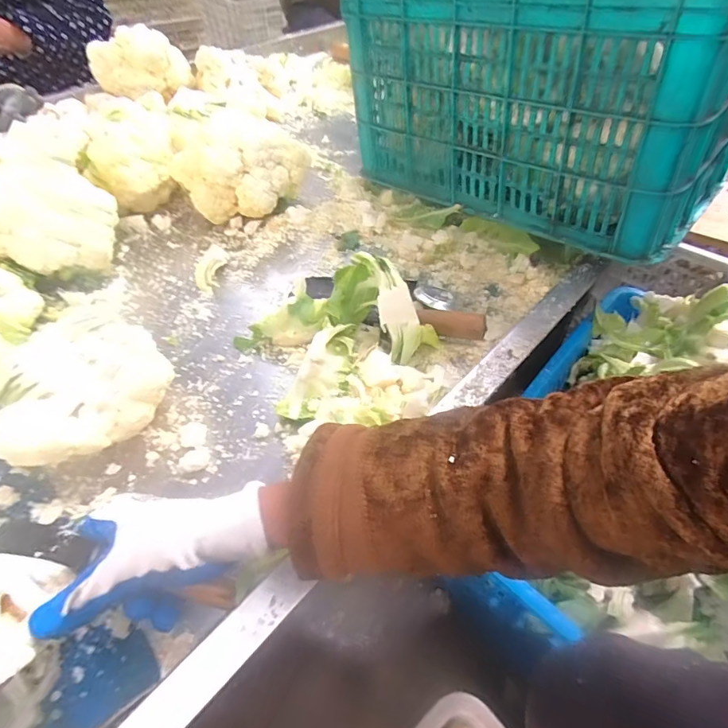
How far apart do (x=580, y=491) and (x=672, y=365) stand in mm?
386

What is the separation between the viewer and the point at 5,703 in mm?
357

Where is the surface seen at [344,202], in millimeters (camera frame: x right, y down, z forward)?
(-29, -269, 745)

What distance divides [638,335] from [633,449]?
482 millimetres

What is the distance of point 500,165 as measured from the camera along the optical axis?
56.3 cm

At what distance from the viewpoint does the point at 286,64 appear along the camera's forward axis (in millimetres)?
1147

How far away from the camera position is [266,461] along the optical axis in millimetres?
467

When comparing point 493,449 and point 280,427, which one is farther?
point 280,427

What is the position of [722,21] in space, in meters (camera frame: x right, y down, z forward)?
(0.301, -0.288, 0.339)

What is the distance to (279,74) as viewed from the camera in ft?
3.587

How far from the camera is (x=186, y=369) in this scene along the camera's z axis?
1.817ft

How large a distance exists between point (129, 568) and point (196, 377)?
0.256 metres

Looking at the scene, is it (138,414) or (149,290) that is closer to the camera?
(138,414)

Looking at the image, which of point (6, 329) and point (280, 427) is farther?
point (6, 329)

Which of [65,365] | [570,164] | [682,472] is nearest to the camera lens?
[682,472]

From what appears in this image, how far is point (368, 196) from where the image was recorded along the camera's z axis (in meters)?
0.732

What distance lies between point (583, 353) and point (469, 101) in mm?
415

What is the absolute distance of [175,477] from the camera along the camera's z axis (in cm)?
46.7

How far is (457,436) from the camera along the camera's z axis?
319mm

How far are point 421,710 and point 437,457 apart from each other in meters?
0.501

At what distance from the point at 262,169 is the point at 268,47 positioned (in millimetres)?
714

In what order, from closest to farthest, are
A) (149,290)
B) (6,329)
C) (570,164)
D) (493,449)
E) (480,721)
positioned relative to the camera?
(493,449), (480,721), (570,164), (6,329), (149,290)

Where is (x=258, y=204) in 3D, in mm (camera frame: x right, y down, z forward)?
(-157, -243, 691)
